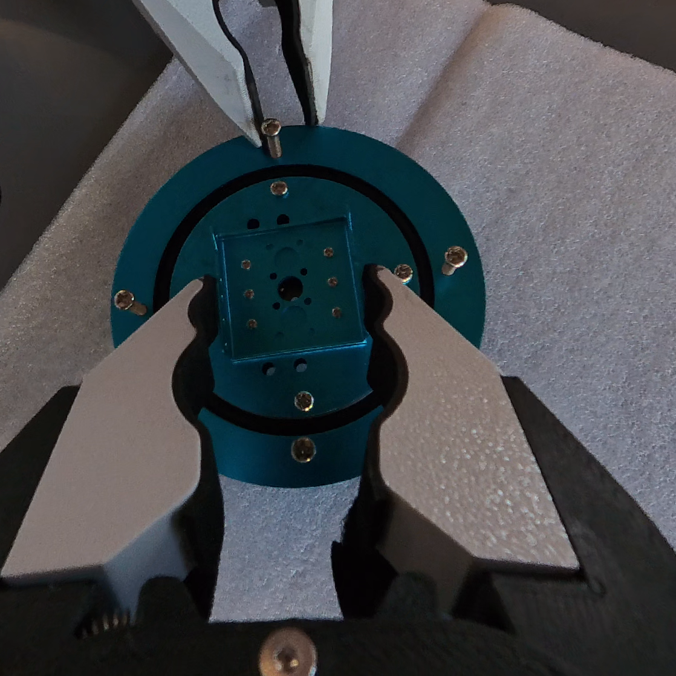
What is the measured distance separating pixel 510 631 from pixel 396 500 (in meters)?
0.020

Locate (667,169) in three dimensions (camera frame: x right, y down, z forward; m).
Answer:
(0.121, -0.063, 0.190)

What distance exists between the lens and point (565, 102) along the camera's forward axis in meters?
0.197

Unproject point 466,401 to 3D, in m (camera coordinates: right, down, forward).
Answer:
(0.023, 0.012, 0.091)

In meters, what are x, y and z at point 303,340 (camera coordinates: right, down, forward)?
(-0.012, 0.001, 0.151)

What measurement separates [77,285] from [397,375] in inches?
5.78

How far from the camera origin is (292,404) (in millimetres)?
148

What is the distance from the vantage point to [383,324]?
0.111 meters

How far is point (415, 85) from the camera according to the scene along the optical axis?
0.200 metres

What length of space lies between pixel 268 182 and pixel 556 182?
0.109 metres

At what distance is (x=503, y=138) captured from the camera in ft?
0.636

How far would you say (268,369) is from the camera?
154 millimetres

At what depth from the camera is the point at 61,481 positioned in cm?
7.1

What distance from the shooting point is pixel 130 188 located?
7.59 inches

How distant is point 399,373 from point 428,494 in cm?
2.8

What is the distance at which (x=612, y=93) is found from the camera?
0.197 m

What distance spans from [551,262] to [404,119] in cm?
8.0
